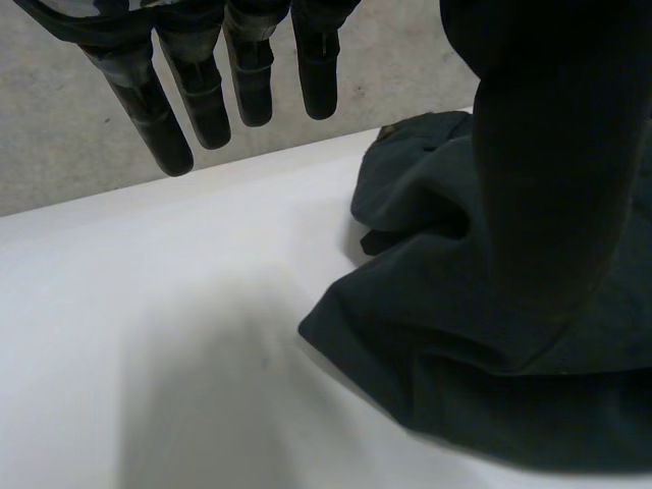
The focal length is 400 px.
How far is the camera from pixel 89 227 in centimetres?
44.5

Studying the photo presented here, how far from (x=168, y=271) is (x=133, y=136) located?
386 millimetres

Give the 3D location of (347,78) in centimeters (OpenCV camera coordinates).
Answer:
(3.7, -30.2, 71.2)

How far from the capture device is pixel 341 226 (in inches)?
13.60

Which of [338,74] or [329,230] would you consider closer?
[329,230]

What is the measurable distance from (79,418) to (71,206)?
464 millimetres

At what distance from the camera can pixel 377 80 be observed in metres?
0.739

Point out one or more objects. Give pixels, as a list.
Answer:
- garment (458, 337)

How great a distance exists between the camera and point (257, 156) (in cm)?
68.1

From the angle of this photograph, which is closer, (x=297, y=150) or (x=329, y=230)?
(x=329, y=230)

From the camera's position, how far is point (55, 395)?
0.651 ft

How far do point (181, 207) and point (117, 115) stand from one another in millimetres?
235

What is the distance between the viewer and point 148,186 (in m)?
0.598

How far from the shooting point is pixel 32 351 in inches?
9.23

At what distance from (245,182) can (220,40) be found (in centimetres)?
25.0

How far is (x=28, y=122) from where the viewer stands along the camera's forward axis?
540mm

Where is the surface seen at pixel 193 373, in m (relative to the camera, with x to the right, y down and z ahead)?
(-0.068, 0.064, 0.204)

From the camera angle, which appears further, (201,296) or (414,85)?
(414,85)
